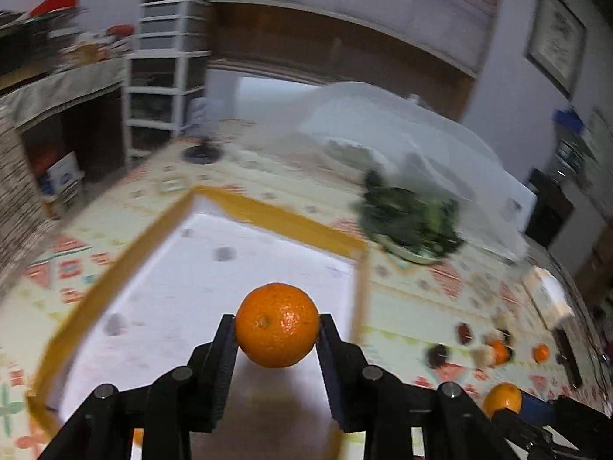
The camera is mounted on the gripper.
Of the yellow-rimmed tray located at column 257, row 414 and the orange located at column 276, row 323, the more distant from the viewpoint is the yellow-rimmed tray.
